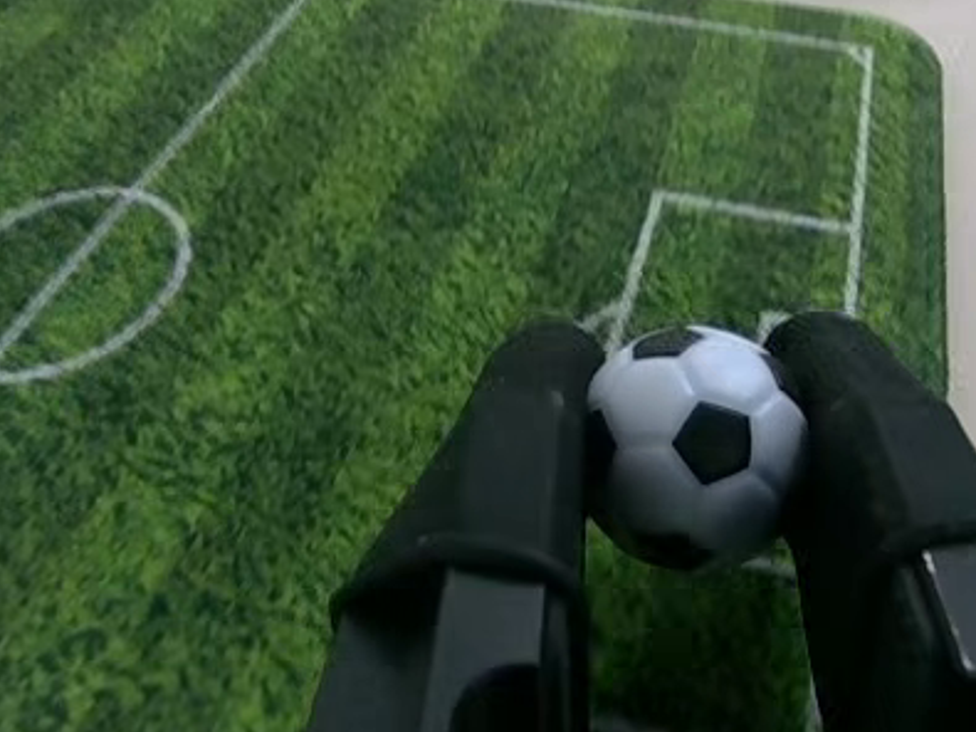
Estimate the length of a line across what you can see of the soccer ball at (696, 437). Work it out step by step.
True span ≈ 2.2 cm
Edge pixels: (696, 327), (696, 567)
Span in the image = 567 − 327 = 240 px
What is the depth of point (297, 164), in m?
0.144
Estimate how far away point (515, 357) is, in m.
0.090
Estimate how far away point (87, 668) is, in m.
0.094
